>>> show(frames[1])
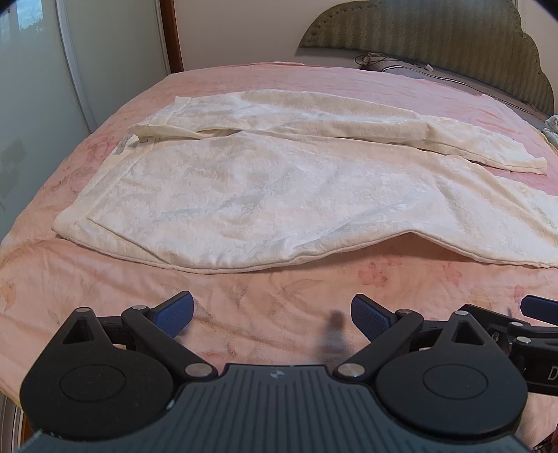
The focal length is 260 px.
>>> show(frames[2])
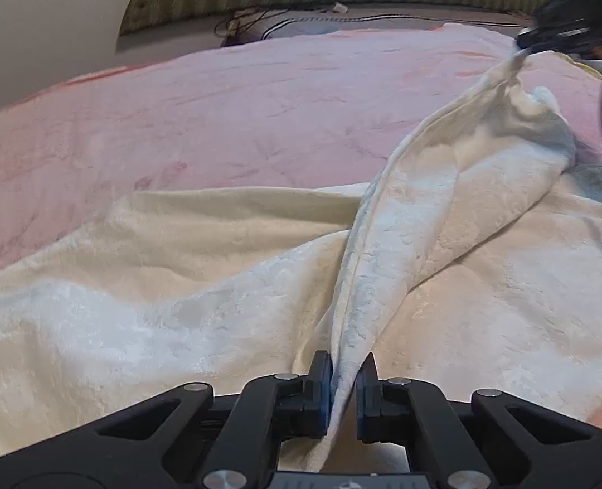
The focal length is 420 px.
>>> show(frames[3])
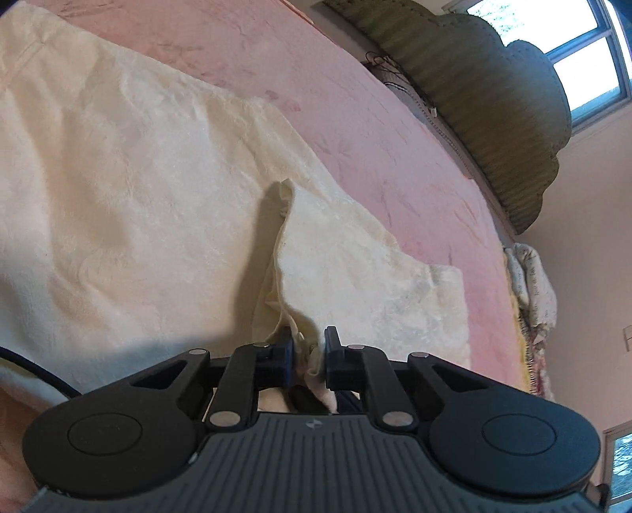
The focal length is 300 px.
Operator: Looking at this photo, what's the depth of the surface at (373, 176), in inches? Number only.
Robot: 14.0
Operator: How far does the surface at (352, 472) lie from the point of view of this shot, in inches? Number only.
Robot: 1.8
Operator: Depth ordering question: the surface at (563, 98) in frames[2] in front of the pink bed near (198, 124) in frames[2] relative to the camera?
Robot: no
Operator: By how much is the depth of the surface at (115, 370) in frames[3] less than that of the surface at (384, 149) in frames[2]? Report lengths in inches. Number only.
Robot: 9.8
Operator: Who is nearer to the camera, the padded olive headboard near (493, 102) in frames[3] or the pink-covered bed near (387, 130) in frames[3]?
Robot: pink-covered bed
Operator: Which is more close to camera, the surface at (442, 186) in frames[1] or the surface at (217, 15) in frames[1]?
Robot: surface at (442, 186) in frames[1]
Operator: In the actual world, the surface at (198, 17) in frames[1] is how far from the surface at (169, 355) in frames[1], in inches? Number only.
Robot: 64.7
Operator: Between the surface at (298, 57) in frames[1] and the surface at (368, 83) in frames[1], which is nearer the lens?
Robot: surface at (368, 83) in frames[1]
